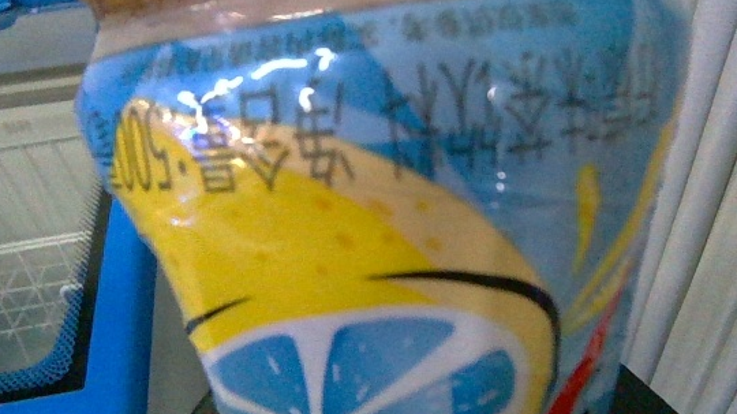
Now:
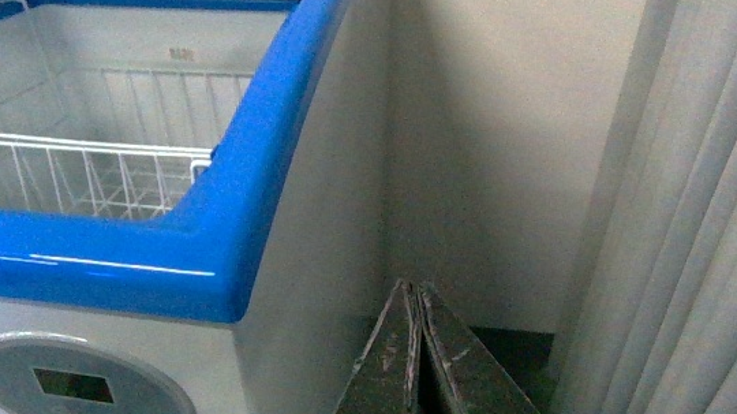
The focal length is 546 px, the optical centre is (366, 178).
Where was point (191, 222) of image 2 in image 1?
[80, 378]
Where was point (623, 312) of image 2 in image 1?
hidden
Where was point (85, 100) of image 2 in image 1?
out of view
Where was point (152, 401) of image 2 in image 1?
out of view
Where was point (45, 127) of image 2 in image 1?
out of view
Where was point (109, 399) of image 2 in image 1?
out of view
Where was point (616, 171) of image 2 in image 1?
hidden
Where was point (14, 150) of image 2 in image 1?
out of view
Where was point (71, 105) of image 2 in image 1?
out of view
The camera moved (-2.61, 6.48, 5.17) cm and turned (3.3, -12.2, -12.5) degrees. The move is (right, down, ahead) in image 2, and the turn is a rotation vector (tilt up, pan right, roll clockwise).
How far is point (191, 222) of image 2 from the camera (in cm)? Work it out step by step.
In image 1: (80, 378)
Lens distortion: small
Without the rotation = (80, 378) rotated by (-3.3, 12.2, 12.5) degrees = (175, 344)
Shift in y = 344 - 222 = 122 px
Pixels from centre = 344 - 178 = 166 px
Depth = (focal length × move down - pixels from centre × move ahead) / shift = (546 × 6.48 - 166 × 5.17) / 122 = (3538.08 - 858.22) / 122 = 2679.86 / 122 = 22.0 cm
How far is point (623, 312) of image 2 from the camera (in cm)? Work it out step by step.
In image 1: hidden, so can't triangulate
Depth by eye ≈ 63.1 cm
